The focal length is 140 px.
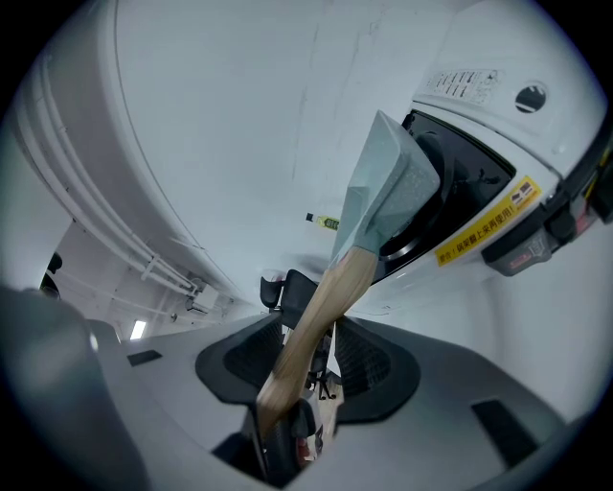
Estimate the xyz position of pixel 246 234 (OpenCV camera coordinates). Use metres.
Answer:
(-0.483, -0.073, 1.095)

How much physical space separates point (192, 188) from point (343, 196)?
0.969 m

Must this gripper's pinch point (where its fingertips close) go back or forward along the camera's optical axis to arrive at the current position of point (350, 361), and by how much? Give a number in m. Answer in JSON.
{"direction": "back", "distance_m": 0.034}

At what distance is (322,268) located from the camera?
1241 mm

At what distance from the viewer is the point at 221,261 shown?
1801mm

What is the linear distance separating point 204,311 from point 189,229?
3.901 meters

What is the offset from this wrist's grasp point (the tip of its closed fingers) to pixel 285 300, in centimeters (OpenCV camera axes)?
(-20.2, 50.2, 123.4)

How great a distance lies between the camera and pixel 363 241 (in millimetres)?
96

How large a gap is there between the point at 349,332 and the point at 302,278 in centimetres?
105.2

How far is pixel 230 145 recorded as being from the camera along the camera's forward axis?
525mm

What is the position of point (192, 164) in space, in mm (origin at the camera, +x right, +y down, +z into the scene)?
(-657, -455, 637)

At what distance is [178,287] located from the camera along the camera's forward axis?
2.244 metres

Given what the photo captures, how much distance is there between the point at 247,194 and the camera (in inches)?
29.56

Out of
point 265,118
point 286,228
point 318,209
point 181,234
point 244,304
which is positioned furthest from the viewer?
point 244,304

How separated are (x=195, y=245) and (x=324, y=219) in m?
1.865

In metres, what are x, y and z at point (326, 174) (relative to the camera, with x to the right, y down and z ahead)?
(0.078, -0.288, 0.560)

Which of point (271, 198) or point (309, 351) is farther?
point (271, 198)

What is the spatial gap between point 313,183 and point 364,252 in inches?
23.04

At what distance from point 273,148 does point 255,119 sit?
0.435 ft

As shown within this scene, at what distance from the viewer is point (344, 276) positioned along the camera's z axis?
0.094 meters

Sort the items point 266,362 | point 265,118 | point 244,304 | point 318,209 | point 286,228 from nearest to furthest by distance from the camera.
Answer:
point 266,362 < point 265,118 < point 318,209 < point 286,228 < point 244,304

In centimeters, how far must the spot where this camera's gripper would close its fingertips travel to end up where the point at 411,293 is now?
12.0

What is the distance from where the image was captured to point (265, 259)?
1.383m

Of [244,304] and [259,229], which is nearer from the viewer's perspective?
[259,229]

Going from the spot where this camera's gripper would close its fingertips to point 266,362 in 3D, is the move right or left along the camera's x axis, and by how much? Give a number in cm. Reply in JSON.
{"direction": "left", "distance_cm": 2.0}

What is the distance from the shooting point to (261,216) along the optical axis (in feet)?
2.866
